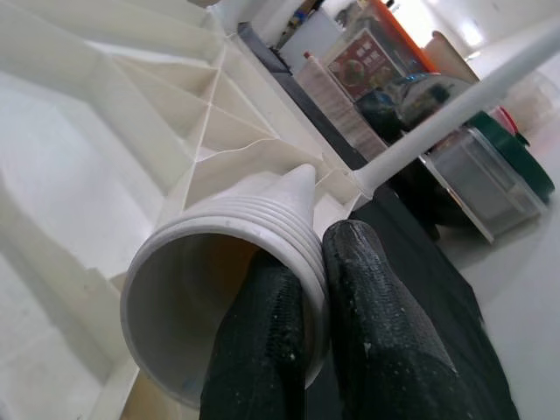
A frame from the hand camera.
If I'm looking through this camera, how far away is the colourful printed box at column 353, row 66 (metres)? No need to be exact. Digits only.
0.95
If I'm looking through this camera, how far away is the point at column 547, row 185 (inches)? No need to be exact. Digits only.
33
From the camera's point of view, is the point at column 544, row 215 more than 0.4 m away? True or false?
True.
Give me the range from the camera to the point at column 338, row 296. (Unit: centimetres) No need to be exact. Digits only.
7
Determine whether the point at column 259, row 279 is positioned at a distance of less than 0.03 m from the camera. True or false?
False.
